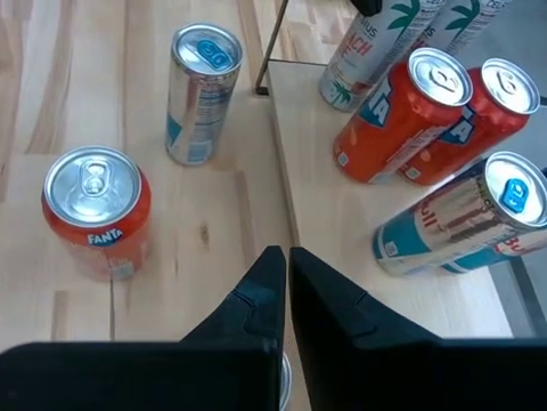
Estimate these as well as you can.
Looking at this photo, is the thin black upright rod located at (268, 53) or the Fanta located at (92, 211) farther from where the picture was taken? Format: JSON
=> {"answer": "thin black upright rod"}
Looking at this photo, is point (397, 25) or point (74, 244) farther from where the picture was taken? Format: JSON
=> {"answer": "point (397, 25)"}
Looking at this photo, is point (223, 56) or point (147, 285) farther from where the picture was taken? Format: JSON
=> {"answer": "point (147, 285)"}
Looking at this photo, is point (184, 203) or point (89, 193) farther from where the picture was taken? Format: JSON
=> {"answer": "point (184, 203)"}
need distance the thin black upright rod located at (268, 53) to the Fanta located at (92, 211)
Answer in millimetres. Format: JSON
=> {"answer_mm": 264}
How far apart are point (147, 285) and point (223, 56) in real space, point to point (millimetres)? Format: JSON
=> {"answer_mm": 199}
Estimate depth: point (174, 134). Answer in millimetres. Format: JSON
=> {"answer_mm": 333}
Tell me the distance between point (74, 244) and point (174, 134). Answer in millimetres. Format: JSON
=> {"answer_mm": 147}
